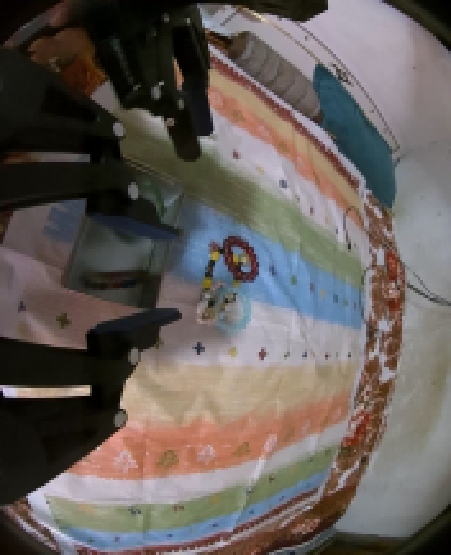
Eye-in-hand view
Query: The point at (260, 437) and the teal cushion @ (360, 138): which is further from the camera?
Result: teal cushion @ (360, 138)
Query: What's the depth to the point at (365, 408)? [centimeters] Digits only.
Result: 53.8
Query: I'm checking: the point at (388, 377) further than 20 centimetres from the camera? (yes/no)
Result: Yes
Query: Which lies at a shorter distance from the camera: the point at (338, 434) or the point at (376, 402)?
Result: point at (338, 434)
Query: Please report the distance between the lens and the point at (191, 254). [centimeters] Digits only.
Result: 28.4
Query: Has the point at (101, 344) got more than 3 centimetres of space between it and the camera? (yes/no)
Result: Yes
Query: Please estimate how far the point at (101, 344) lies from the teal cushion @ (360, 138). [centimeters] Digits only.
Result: 95.9
